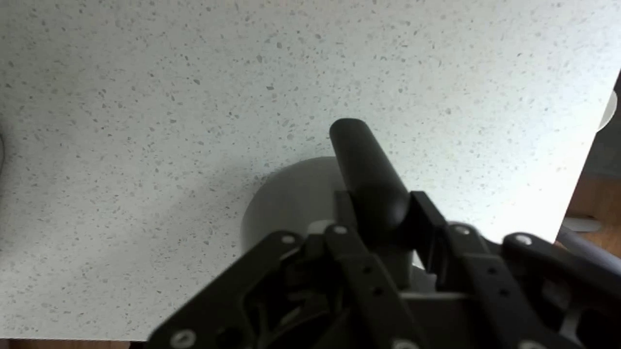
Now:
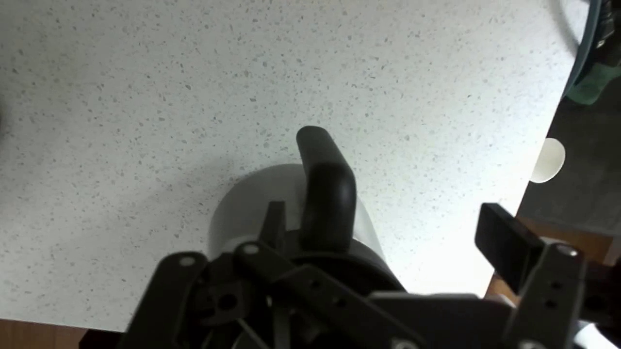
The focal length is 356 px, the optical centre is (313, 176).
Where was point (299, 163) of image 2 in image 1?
[331, 155]
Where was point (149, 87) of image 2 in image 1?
[155, 87]
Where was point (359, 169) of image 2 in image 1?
[396, 152]
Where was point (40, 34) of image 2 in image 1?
[28, 42]
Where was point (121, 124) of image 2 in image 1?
[130, 132]
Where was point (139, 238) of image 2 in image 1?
[167, 248]
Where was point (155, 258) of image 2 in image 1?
[189, 266]
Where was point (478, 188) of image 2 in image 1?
[533, 159]
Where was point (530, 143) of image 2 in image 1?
[592, 102]
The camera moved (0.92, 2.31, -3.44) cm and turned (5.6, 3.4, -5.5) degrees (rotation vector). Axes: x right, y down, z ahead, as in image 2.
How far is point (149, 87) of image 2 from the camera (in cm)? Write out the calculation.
In image 1: (155, 87)
Lens distortion: small
Without the rotation = (155, 87) rotated by (-5.6, -3.4, 5.5) degrees = (141, 106)
Parallax in y = 106 - 87 = 19 px
Pixels from centre = 106 - 176 = -70 px
Depth = (focal length * move down - pixels from centre * move ahead) / parallax = (356 * 2.31 - (-70) * (-3.44)) / 19 = (822.36 - 240.8) / 19 = 581.56 / 19 = 30.6 cm
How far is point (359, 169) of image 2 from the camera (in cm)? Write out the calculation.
In image 1: (396, 152)
Lens distortion: small
Without the rotation = (396, 152) rotated by (-5.6, -3.4, 5.5) degrees = (374, 194)
Parallax in y = 194 - 169 = 25 px
Pixels from centre = 194 - 176 = 18 px
Depth = (focal length * move down - pixels from centre * move ahead) / parallax = (356 * 2.31 - 18 * (-3.44)) / 25 = (822.36 - (-61.92)) / 25 = 884.28 / 25 = 35.4 cm
